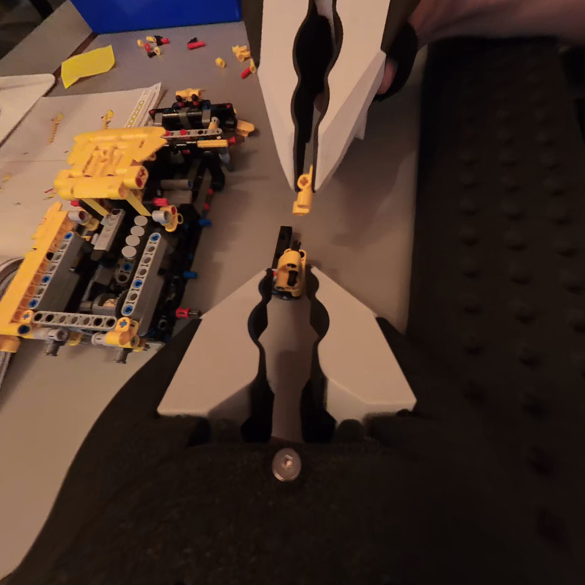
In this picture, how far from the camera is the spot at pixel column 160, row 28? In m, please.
0.377 m.
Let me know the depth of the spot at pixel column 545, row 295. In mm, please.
128 mm.
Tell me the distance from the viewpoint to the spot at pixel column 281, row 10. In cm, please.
12.3 cm.
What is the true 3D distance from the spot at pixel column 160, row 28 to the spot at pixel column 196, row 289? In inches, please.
18.3 in.
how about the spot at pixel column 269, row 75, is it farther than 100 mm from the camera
Yep.
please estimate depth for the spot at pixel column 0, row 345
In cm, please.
15.1 cm.
